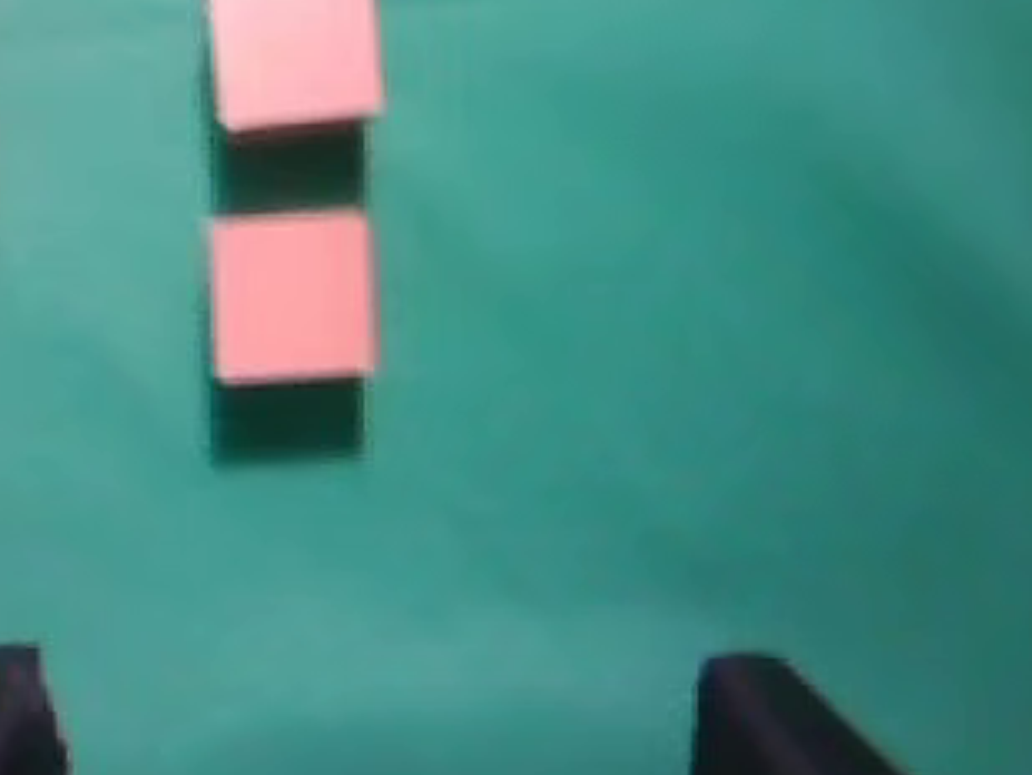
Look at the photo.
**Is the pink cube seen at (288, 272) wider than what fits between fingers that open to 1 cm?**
Yes

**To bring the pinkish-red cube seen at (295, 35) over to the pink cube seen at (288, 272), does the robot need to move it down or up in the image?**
down

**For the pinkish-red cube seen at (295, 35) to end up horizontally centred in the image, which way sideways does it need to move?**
right

